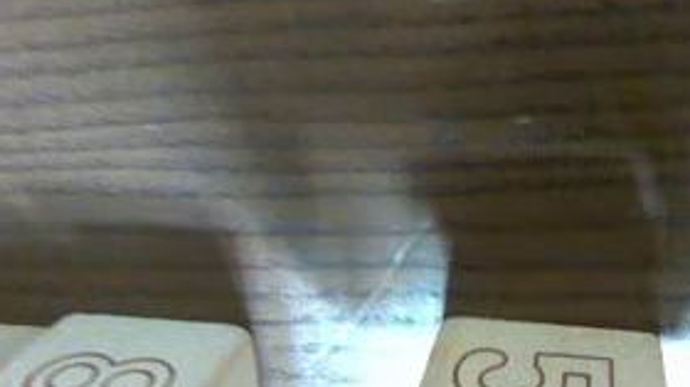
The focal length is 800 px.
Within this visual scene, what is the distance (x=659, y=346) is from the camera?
100mm

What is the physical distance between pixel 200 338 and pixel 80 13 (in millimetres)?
47

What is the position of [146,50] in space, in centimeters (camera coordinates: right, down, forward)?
(-2.5, -1.8, 10.8)

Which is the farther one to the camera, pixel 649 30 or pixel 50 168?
pixel 50 168

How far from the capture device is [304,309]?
0.116 metres

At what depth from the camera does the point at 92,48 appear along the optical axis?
110mm

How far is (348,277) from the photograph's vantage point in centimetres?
11.2

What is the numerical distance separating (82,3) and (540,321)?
73mm

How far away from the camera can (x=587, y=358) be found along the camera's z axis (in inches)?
3.87

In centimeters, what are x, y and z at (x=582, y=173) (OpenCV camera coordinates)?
(3.0, -0.2, 9.7)

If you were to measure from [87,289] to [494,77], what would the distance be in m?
0.069

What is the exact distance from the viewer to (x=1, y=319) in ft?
0.434

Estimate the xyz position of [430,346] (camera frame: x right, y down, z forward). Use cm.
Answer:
(1.2, 2.1, 11.3)

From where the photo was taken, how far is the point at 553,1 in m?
0.090

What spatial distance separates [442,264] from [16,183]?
0.062m

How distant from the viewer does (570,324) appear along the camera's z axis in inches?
4.15

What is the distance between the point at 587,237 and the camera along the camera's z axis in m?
0.100

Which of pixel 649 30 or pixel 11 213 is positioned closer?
pixel 649 30

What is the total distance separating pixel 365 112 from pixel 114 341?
0.162 feet
